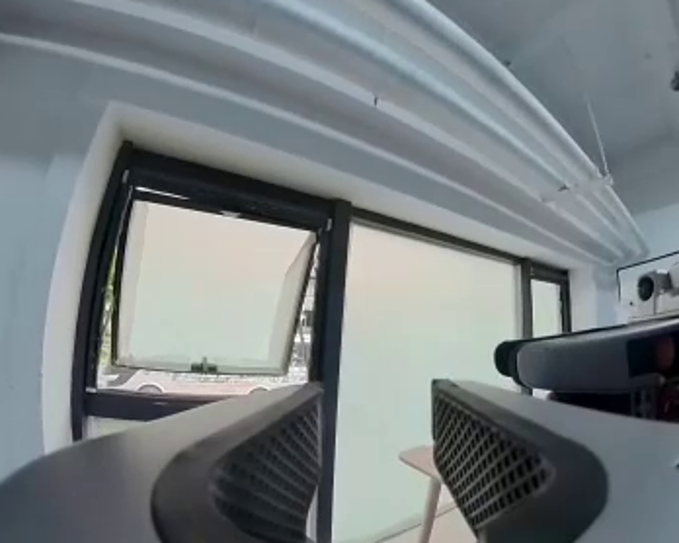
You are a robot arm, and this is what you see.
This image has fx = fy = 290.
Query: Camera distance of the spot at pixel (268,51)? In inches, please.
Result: 29.6 in
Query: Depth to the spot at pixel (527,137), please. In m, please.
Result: 1.013 m
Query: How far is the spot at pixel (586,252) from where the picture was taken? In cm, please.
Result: 221.9 cm
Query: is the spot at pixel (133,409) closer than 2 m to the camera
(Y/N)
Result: Y
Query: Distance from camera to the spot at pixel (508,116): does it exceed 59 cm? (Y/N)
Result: Y
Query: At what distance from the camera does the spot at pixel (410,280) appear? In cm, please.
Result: 160.4 cm
